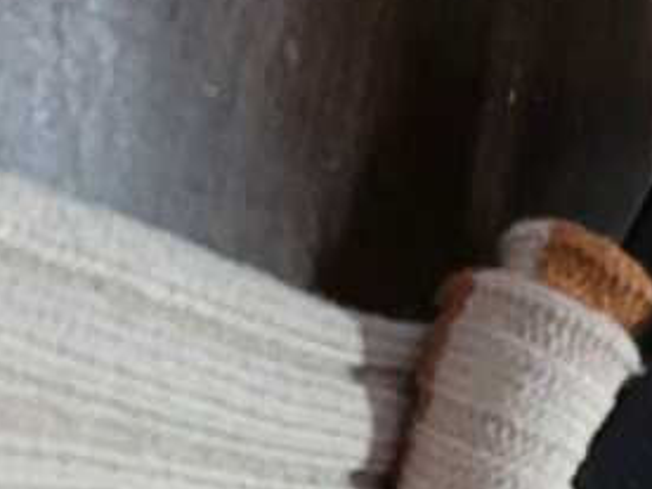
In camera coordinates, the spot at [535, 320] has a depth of 3.1 in.
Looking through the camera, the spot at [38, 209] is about 2.2 in away.
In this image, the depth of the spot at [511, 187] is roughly 4.5 in.
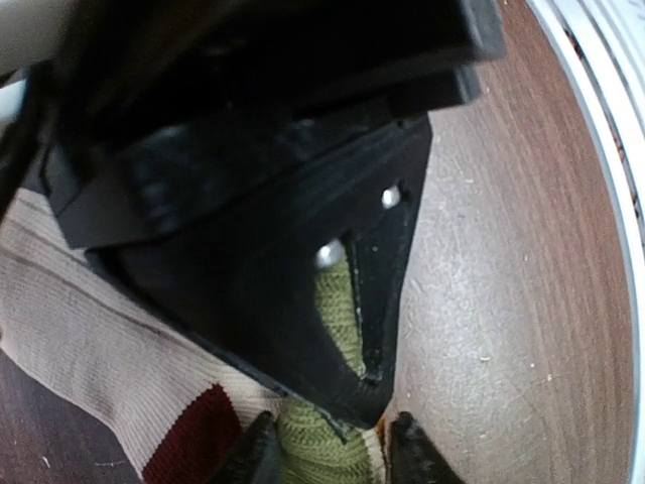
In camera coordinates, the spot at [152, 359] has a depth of 4.0 in.
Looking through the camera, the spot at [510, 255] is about 4.5 in away.
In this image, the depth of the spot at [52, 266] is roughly 4.1 in.
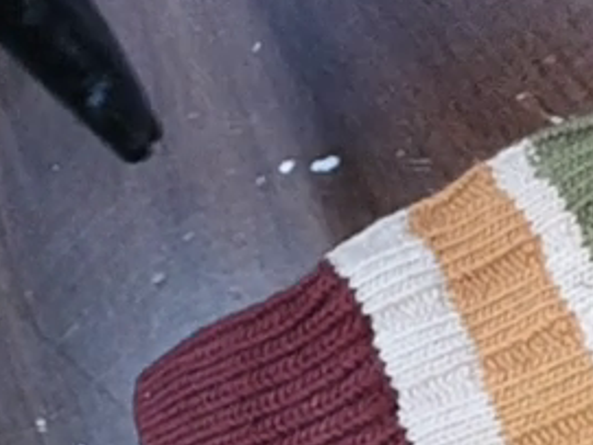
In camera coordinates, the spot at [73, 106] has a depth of 3.3 in.
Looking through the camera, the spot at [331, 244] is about 4.6 in away.
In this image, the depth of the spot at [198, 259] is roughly 5.0 in.
